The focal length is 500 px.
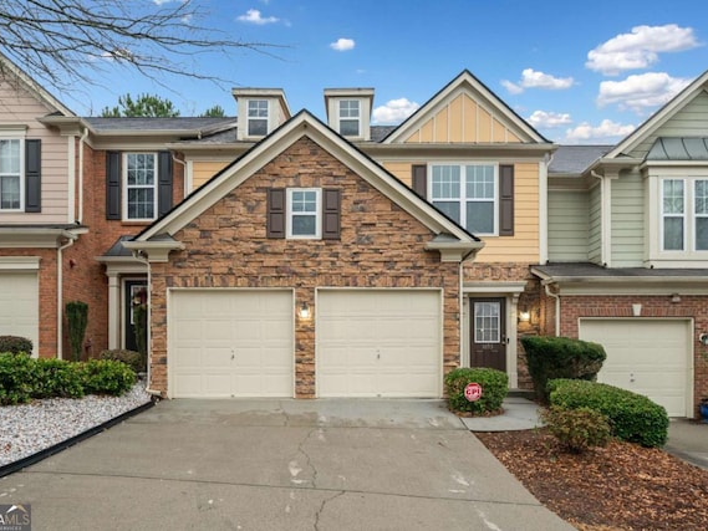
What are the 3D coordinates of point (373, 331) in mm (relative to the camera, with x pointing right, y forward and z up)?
(421, 10707, -1399)

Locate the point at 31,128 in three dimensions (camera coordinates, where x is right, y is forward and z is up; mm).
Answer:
(-8126, 12640, 3452)

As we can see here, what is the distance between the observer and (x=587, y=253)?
1383 centimetres

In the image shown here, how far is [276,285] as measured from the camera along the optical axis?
10603 millimetres

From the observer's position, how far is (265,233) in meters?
10.6

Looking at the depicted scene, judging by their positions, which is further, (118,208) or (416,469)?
(118,208)

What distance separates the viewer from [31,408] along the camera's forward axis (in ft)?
28.3

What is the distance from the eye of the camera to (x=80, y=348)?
39.6ft

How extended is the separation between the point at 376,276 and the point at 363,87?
20.1 ft

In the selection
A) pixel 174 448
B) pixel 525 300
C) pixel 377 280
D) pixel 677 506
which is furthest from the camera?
pixel 525 300

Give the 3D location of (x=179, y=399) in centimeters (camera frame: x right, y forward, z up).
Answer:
(-361, 1041, -278)

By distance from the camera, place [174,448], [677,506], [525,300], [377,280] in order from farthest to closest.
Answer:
[525,300]
[377,280]
[174,448]
[677,506]

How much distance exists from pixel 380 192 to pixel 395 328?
2915 millimetres

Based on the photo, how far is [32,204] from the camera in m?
12.6

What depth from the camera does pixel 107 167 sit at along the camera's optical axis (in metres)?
13.8

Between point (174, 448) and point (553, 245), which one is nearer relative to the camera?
point (174, 448)

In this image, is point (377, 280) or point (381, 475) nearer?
point (381, 475)

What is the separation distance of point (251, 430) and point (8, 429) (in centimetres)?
358

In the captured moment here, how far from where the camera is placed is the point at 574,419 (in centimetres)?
695

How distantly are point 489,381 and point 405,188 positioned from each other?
4188 mm

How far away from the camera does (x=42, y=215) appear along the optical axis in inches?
496

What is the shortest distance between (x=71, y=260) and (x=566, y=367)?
1175cm

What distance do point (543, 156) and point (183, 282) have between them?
9.40 meters
